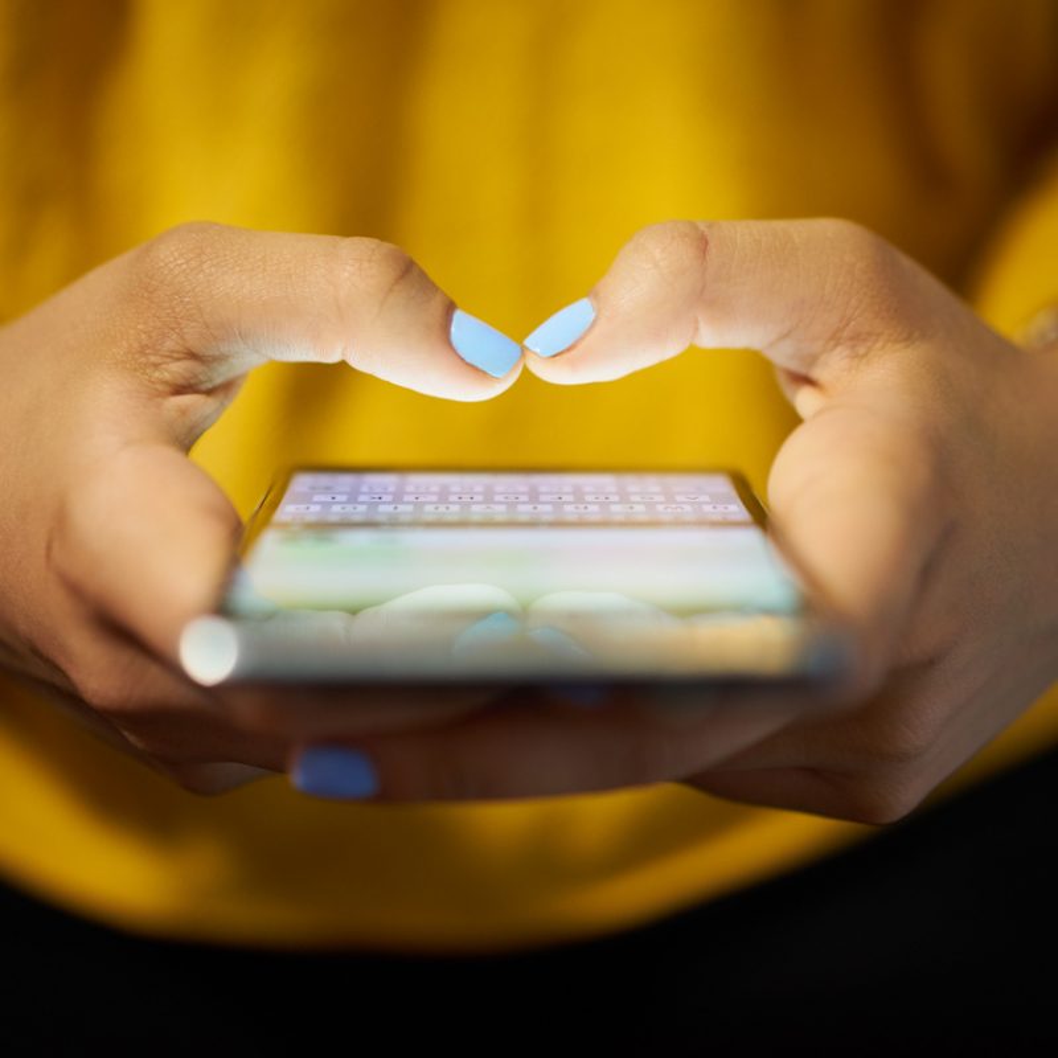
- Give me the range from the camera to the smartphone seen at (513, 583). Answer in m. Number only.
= 0.195
